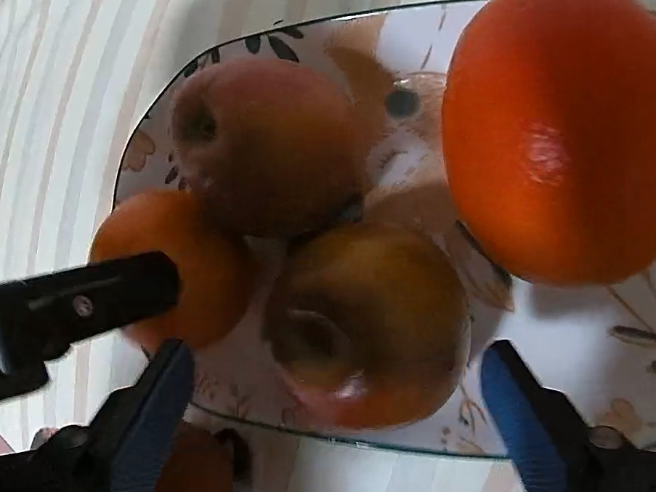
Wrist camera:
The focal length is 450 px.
[request] What's the distance to the brown apple from the camera position?
[reply] 11.1 centimetres
[request] I'd like to know the width of the brown apple.
[reply] 5.7 centimetres
